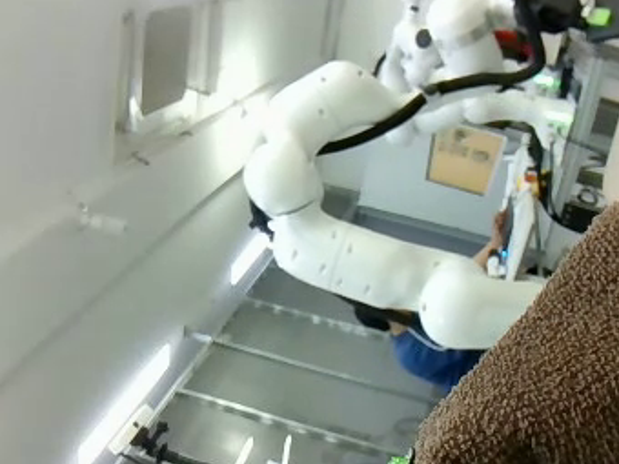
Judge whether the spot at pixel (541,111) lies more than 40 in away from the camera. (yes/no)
yes
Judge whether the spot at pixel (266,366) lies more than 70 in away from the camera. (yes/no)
yes
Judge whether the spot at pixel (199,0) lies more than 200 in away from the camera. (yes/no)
no
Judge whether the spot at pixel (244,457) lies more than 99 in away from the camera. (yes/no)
yes
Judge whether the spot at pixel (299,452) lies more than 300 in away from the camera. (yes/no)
no
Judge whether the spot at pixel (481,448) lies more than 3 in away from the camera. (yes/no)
yes
